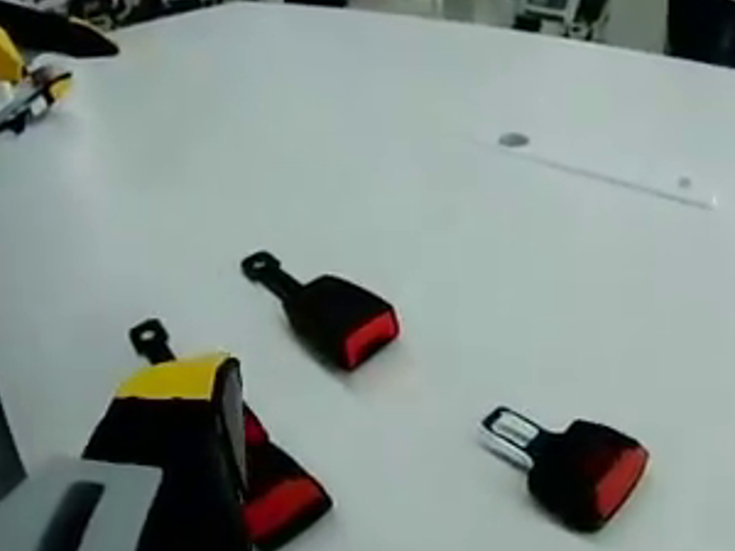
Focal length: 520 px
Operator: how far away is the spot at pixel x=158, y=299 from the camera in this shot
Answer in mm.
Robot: 429 millimetres.
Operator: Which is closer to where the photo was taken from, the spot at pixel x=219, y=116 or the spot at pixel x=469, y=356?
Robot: The spot at pixel x=469, y=356.
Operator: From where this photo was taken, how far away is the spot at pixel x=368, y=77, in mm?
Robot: 921 millimetres.
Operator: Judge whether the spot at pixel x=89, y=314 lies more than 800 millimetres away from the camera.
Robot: No.
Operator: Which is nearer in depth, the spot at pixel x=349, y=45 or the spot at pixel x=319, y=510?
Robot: The spot at pixel x=319, y=510.
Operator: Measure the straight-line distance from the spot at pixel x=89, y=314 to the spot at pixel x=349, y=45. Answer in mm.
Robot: 976 millimetres.
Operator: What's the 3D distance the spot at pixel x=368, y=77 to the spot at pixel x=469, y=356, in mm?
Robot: 714 millimetres.
